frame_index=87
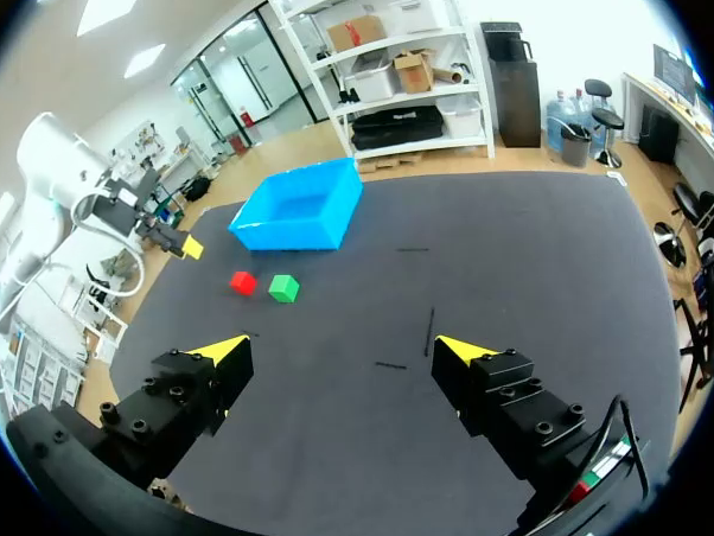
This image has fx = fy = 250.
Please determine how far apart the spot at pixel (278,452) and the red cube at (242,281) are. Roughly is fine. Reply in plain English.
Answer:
Between the spot at pixel (278,452) and the red cube at (242,281), the distance is 0.3 m.
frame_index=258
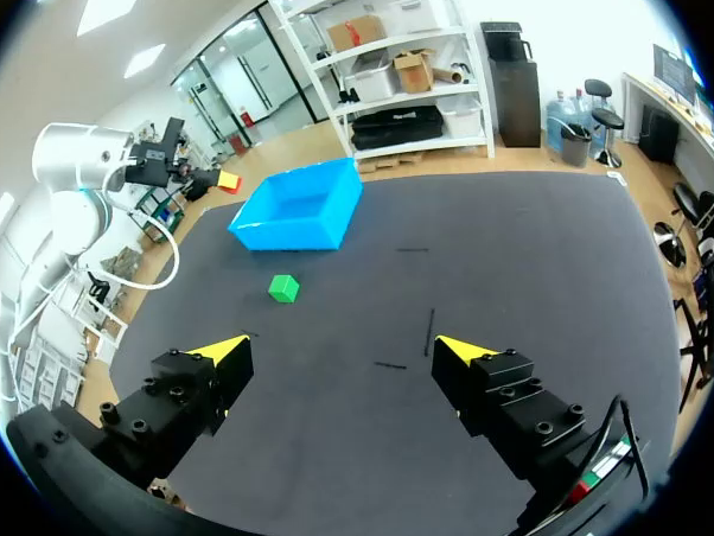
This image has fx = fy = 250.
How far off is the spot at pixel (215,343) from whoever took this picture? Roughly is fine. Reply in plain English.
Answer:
The distance from the camera to the spot at pixel (215,343) comes out to 0.4 m.
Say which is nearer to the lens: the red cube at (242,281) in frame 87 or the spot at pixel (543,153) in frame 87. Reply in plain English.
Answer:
The red cube at (242,281) in frame 87 and the spot at pixel (543,153) in frame 87 differ in depth, and the closer of them is the red cube at (242,281) in frame 87.
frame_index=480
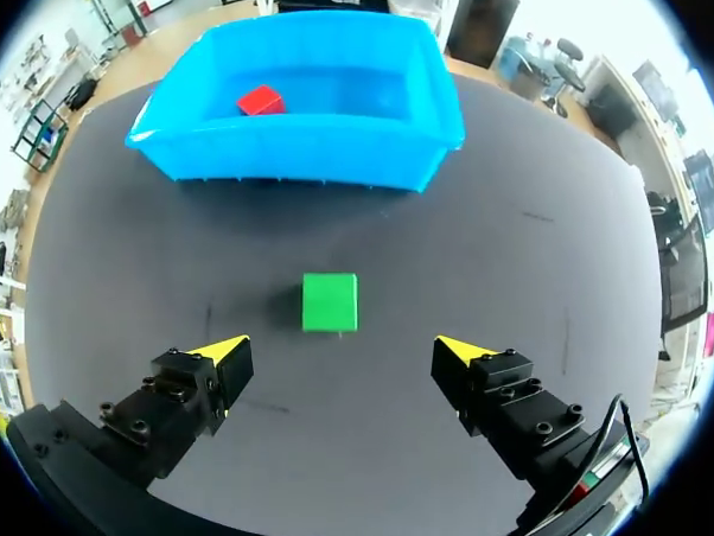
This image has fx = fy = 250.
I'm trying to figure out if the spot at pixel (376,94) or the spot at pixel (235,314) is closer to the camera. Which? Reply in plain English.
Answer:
Comparing the spot at pixel (376,94) with the spot at pixel (235,314), the nearer to the camera is the spot at pixel (235,314).
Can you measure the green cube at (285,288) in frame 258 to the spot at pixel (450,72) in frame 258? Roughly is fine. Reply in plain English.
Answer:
The green cube at (285,288) in frame 258 and the spot at pixel (450,72) in frame 258 are 1.7 m apart.
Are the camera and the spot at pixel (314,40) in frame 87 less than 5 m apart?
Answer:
yes
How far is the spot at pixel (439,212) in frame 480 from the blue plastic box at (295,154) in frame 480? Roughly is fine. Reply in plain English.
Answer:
The direct distance between the spot at pixel (439,212) in frame 480 and the blue plastic box at (295,154) in frame 480 works out to 0.1 m.
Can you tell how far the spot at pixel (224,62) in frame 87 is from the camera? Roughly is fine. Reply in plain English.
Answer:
The range from the camera to the spot at pixel (224,62) in frame 87 is 2.7 m.
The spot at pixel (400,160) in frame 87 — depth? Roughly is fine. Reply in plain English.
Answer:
Measured from the camera, the spot at pixel (400,160) in frame 87 is 1.8 m away.
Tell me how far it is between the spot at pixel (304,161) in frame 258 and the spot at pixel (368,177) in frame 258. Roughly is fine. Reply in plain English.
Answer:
The estimated distance from the spot at pixel (368,177) in frame 258 to the spot at pixel (304,161) in frame 258 is 1.0 m.
